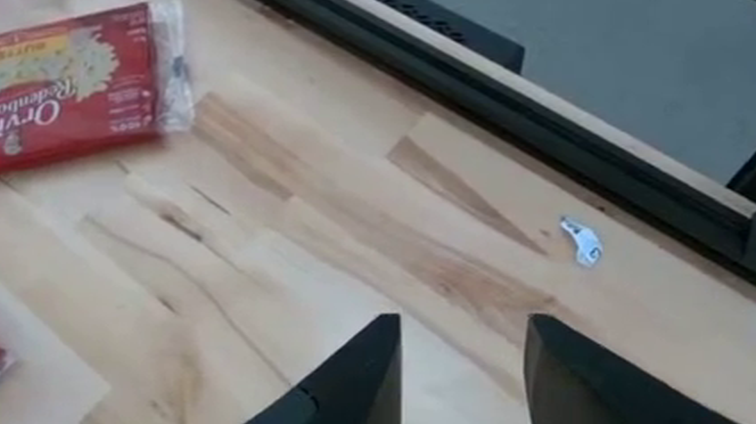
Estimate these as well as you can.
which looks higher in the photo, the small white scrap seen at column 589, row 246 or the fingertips The small white scrap seen at column 589, row 246.
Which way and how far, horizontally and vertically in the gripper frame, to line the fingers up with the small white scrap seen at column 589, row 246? 7.9cm to the right; 5.2cm down.
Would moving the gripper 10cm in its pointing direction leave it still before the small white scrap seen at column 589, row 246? Yes.
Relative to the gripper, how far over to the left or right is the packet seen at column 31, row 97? 24.4cm to the left.
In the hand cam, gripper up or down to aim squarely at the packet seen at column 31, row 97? Up.
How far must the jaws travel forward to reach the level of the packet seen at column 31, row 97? 26.1cm.
